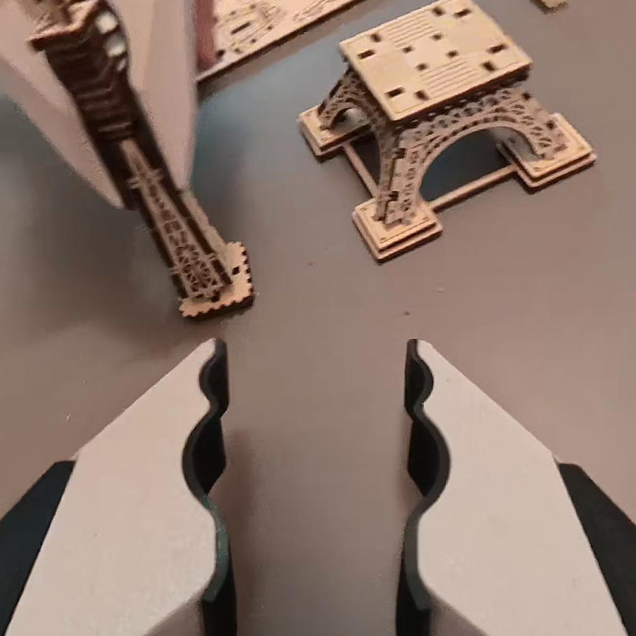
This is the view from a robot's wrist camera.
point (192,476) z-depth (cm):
8.7
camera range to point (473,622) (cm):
6.2
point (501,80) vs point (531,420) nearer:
point (531,420)
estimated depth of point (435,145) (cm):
19.3
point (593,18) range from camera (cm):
24.3
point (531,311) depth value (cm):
17.8
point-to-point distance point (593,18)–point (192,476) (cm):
25.0
